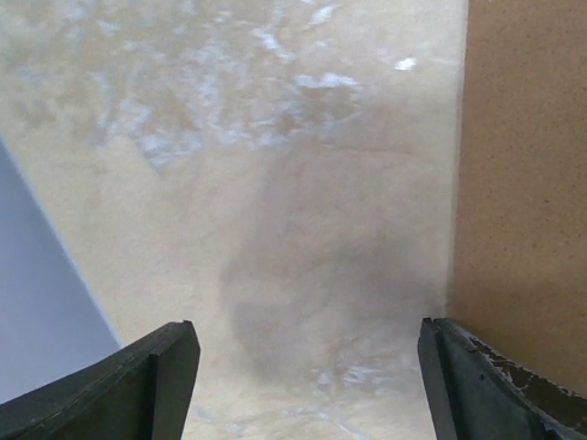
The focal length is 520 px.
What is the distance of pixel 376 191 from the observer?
0.140m

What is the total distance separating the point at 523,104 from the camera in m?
0.119

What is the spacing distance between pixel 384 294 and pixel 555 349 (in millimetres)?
49

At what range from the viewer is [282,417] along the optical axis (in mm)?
179

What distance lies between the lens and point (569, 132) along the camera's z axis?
0.383ft

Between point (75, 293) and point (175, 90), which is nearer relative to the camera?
point (175, 90)

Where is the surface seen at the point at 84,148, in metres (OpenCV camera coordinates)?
(-0.066, -0.023, 0.173)

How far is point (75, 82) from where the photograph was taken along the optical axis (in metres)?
0.166

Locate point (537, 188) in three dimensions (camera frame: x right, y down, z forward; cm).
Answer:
(6.1, -0.8, 12.3)

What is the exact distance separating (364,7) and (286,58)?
0.024 m

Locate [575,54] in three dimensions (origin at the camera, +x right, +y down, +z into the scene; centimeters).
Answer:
(6.3, -3.7, 11.2)

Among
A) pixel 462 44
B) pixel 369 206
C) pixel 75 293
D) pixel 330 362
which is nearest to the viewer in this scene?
pixel 462 44

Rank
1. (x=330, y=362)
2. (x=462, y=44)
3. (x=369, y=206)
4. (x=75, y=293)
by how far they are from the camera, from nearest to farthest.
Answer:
(x=462, y=44) < (x=369, y=206) < (x=330, y=362) < (x=75, y=293)

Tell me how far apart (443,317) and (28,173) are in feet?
0.483

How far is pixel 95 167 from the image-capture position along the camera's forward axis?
0.174m

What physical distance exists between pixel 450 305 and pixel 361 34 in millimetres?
76

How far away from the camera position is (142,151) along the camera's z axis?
0.541ft

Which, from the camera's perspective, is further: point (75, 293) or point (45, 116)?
point (75, 293)

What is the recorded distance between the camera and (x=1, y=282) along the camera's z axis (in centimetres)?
21.0

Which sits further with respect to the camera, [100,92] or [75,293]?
[75,293]

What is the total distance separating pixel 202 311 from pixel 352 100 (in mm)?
88

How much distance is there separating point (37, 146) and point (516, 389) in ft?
0.541

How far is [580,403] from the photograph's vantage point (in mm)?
81
